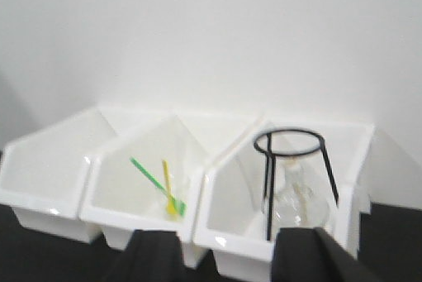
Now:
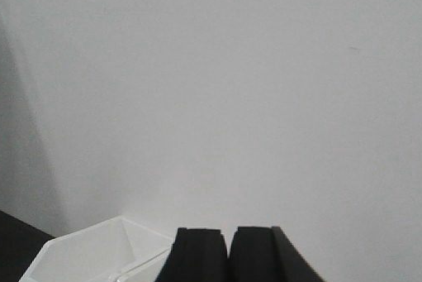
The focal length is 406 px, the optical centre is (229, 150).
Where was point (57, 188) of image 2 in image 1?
[23, 103]
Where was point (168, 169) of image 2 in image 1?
[128, 30]
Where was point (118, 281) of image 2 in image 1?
[97, 161]
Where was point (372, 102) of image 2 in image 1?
out of view
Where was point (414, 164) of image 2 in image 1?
out of view
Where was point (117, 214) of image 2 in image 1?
[94, 107]
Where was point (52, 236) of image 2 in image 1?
hidden
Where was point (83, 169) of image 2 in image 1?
[39, 69]
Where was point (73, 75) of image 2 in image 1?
out of view
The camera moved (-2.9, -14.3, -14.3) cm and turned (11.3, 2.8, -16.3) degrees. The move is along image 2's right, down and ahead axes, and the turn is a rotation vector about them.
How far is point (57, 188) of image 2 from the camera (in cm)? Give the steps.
Match in image 1: (23, 103)
Lens distortion: small
With the camera's turn undone = (23, 103) rotated by (-11.3, -2.8, 16.3) degrees = (12, 123)
Shift in y = 123 - 188 = -65 px
Pixels from centre = 123 - 150 = -27 px
Depth = (focal length * move down - pixels from centre * move ahead) / shift = (406 * (-14.3) - (-27) * (-14.3)) / (-65) = (-5805.8 - 386.1) / (-65) = -6191.9 / (-65) = 95.3 cm
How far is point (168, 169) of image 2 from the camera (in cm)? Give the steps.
Match in image 1: (128, 30)
Lens distortion: small
With the camera's turn undone = (128, 30) rotated by (-11.3, -2.8, 16.3) degrees = (137, 86)
Shift in y = 86 - 169 = -83 px
Pixels from centre = 86 - 150 = -64 px
Depth = (focal length * move down - pixels from centre * move ahead) / shift = (406 * (-14.3) - (-64) * (-14.3)) / (-83) = (-5805.8 - 915.2) / (-83) = -6721 / (-83) = 81.0 cm
